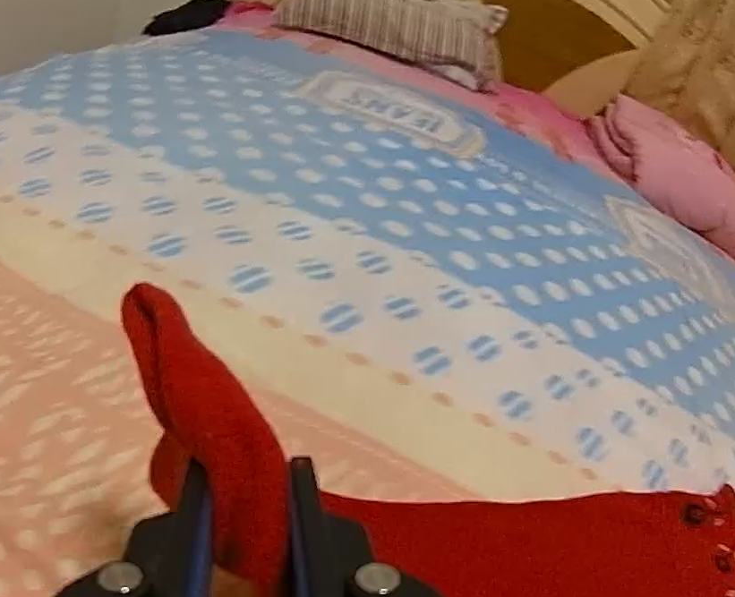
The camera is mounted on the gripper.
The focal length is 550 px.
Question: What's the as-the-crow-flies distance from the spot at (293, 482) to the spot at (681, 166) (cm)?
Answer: 134.3

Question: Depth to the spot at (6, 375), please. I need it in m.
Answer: 0.248

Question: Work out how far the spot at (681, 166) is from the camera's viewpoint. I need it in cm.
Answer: 113.6

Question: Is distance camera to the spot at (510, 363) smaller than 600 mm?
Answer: Yes

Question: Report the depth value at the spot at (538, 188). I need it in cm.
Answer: 82.9

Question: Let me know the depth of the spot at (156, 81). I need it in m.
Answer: 0.686

